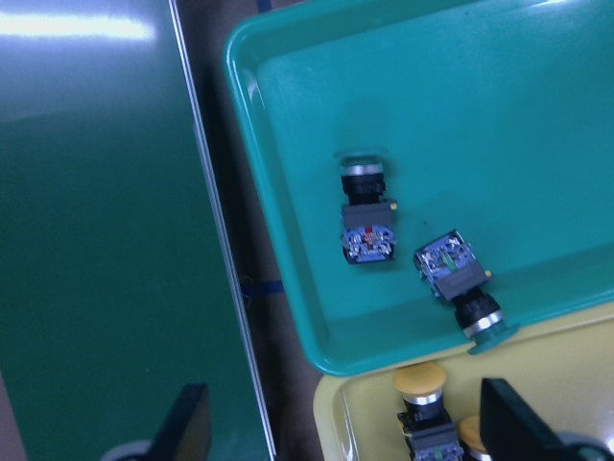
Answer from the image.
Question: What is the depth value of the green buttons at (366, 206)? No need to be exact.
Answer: 30 cm.

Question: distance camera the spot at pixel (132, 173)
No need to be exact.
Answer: 26 cm.

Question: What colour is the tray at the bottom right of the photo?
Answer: Yellow

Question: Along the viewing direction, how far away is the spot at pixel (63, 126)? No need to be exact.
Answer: 26 cm.

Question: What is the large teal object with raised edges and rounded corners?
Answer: A tray

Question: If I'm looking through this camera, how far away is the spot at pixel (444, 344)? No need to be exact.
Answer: 31 cm.

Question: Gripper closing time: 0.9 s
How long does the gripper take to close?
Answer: The gripper takes 0.9 s to close.

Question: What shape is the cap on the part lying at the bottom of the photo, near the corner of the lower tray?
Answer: The cap is round, like a disc.

